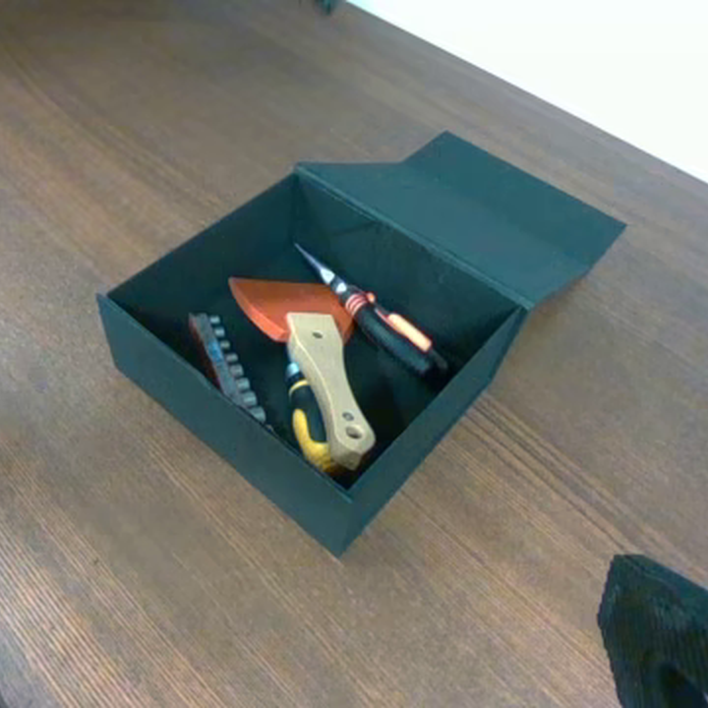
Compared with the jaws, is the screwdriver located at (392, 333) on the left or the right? right
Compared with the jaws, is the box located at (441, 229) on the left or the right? right
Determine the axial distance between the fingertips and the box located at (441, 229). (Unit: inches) around 15.4 inches
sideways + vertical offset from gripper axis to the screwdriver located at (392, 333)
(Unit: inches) 2.6 inches right / 4.0 inches down
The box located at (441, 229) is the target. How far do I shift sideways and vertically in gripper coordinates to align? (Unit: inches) 4.2 inches right / 1.6 inches down
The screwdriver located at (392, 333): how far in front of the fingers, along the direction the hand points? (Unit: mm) around 337 millimeters
